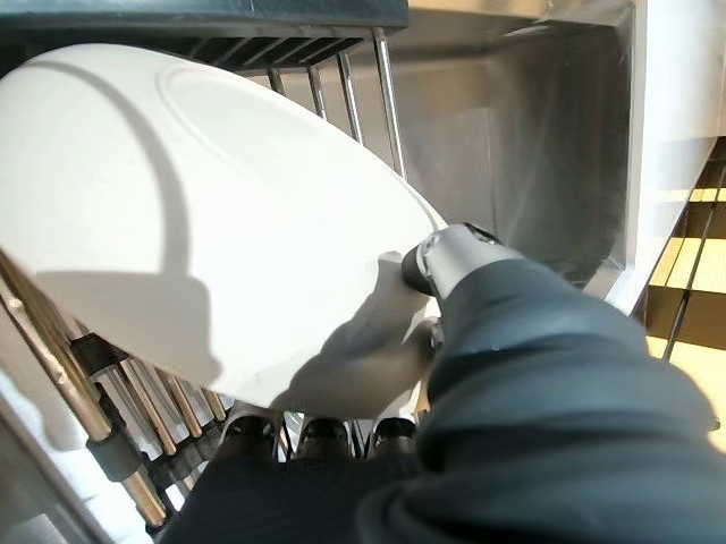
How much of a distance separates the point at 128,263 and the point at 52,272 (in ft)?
0.05

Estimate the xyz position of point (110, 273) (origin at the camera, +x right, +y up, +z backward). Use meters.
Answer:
(-0.057, 0.001, -0.082)

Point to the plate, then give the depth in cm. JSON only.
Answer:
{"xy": [194, 204], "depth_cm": 9.3}

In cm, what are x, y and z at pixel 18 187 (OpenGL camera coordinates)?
(-7.5, 2.1, -7.8)

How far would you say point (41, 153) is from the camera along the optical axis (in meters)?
0.08

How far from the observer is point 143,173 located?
8.9 centimetres

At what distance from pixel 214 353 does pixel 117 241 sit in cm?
3.6

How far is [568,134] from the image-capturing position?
0.56 m

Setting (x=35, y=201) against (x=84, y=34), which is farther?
(x=84, y=34)

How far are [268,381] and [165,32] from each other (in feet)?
0.42

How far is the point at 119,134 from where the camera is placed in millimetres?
90

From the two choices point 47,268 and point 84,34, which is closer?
point 47,268

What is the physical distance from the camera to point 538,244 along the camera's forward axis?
657 mm

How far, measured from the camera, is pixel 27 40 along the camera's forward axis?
0.10 meters

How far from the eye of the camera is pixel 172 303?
3.48 inches

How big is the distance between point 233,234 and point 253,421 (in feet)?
0.18

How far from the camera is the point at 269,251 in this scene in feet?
0.33
